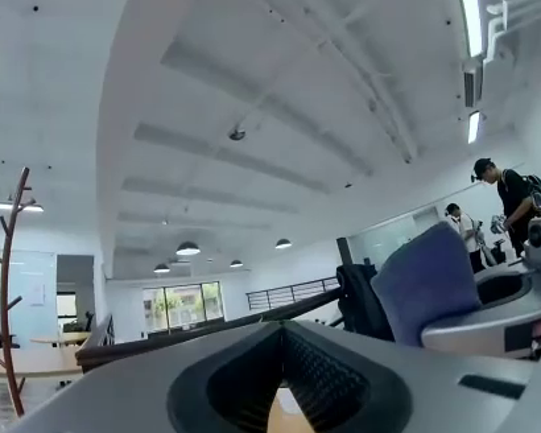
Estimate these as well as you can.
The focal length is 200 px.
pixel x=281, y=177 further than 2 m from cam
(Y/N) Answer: Y
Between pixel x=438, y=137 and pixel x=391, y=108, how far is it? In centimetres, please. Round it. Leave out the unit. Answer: 230
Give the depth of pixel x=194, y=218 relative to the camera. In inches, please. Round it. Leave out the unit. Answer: 203
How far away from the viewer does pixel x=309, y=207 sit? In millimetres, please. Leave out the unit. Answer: 6269
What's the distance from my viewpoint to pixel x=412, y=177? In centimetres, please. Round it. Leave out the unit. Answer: 438
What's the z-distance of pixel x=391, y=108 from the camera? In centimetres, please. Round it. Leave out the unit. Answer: 262
